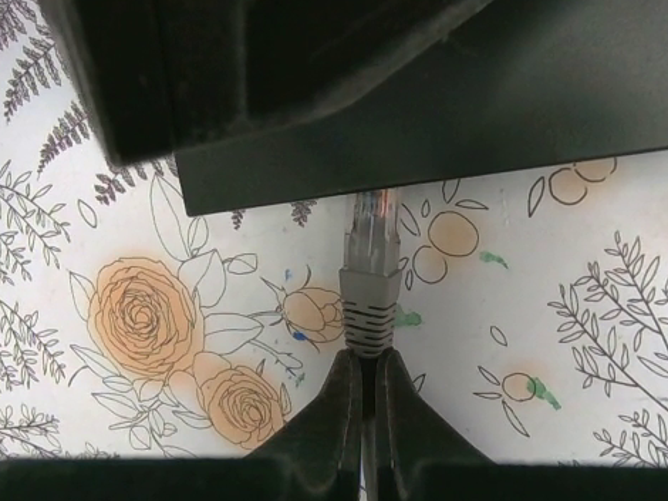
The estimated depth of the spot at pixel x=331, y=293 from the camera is 15.2 cm.
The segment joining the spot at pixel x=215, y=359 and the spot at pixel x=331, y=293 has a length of 4.4 cm.
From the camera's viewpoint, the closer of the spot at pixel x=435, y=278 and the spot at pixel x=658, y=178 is the spot at pixel x=658, y=178.
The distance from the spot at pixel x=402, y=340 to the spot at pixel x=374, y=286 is 2.4 cm.
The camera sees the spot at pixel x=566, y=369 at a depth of 13.4 cm.
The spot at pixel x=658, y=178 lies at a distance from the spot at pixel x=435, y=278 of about 5.6 cm.
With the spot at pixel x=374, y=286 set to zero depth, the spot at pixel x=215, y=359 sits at 3.6 cm.
